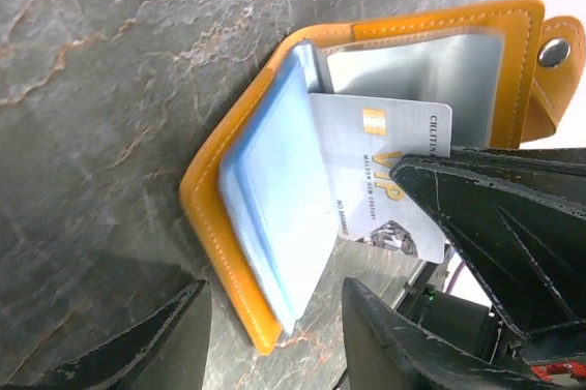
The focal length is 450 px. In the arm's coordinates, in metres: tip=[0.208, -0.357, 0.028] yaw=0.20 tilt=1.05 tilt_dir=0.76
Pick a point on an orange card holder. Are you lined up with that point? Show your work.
Orange card holder: pixel (545, 46)
Going straight down, the gripper lands at: (240, 278)
Error right in the image ≈ 0.073 m
Error up in the image ≈ 0.075 m
Image right, in the arm's axes = (cos(yaw), sin(yaw)) = (cos(0.20), sin(0.20)) = (0.980, 0.199)
Image up, in the arm's axes = (-sin(yaw), cos(yaw)) = (-0.199, 0.980)
Move = error right × image right + error up × image up = 0.073 × (0.980, 0.199) + 0.075 × (-0.199, 0.980) = (0.057, 0.088) m
Target = tip + move = (0.208, -0.357) + (0.057, 0.088) = (0.265, -0.269) m
Distance to move = √(0.057² + 0.088²) = 0.105 m
Lined up (within 0.02 m)? 0.105 ≥ 0.02, so no
